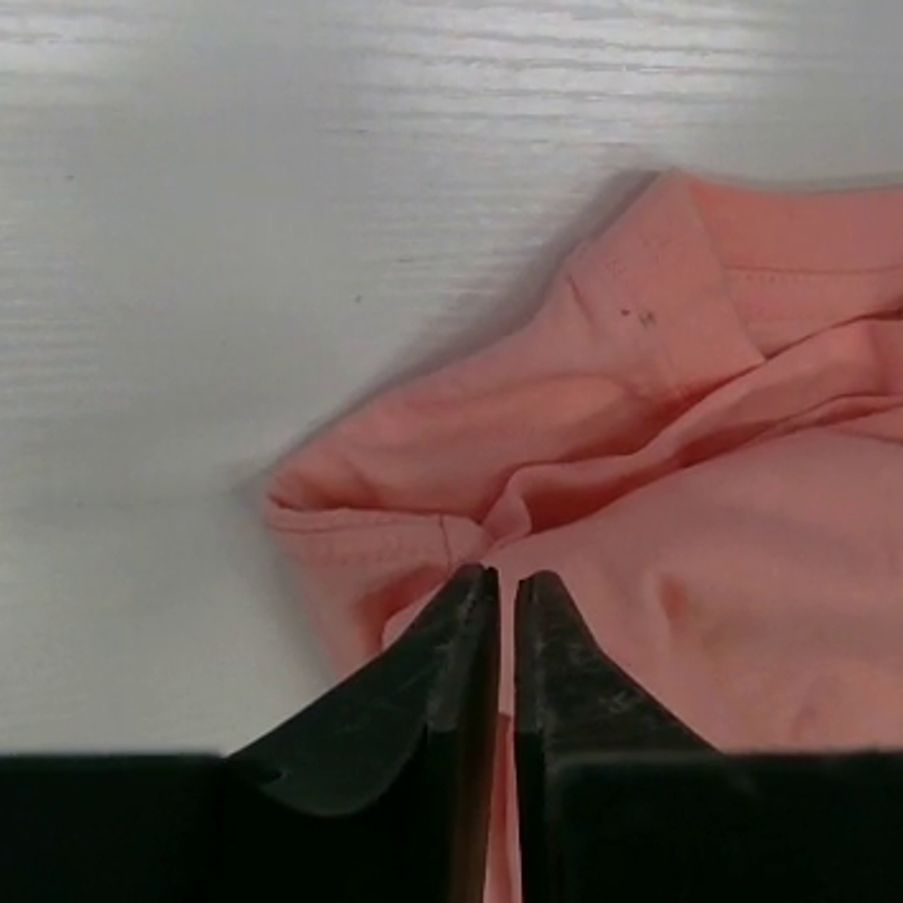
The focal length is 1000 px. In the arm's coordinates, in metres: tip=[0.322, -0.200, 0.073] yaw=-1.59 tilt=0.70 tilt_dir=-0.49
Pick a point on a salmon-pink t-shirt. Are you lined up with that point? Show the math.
Salmon-pink t-shirt: at (833, 451)
Going straight down, the gripper lands at: (426, 489)
Error right in the image: about 0.083 m
Error up in the image: about 0.004 m
Image right, in the arm's axes = (cos(yaw), sin(yaw)) = (cos(-1.59), sin(-1.59)) = (-0.019, -1.000)
Image up, in the arm's axes = (-sin(yaw), cos(yaw)) = (1.000, -0.019)
Move = error right * image right + error up * image up = 0.083 * (-0.019, -1.000) + 0.004 * (1.000, -0.019) = (0.002, -0.083) m
New position = tip + move = (0.322, -0.200) + (0.002, -0.083) = (0.324, -0.283) m
Distance to move = sqrt(0.002^2 + (-0.083)^2) = 0.083 m
Lined up (within 0.02 m)? 0.083 >= 0.02, so no
